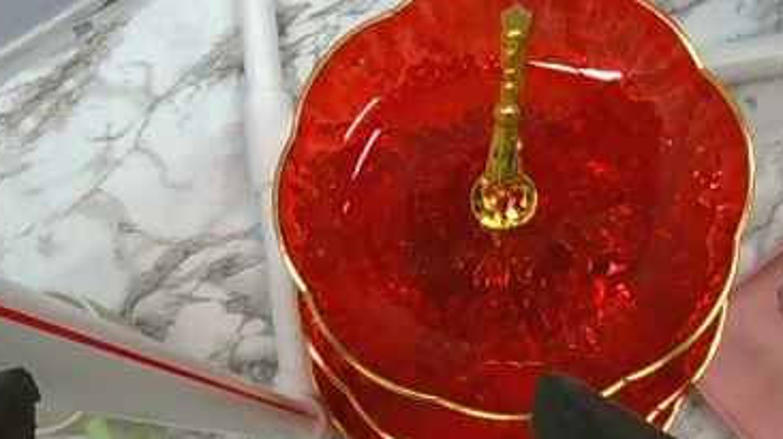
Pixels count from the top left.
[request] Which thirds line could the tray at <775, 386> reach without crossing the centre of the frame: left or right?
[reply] Right
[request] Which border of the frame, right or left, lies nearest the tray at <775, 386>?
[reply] Right
